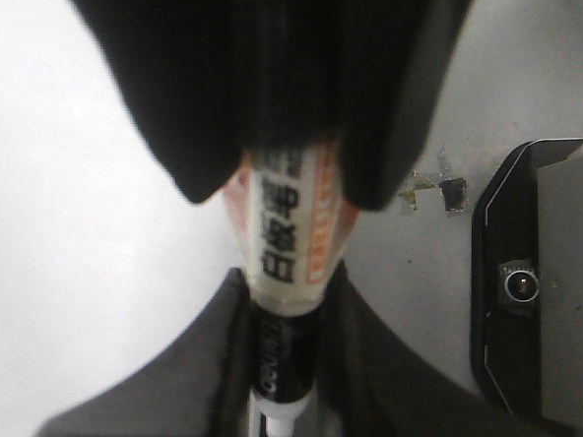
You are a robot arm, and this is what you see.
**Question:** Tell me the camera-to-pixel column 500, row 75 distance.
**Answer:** 100.7 centimeters.

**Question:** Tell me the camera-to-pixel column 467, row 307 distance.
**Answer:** 94.1 centimeters.

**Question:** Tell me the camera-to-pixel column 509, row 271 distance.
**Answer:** 80.3 centimeters.

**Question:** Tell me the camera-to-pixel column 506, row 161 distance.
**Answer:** 91.6 centimeters.

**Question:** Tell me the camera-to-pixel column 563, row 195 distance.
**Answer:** 69.0 centimeters.

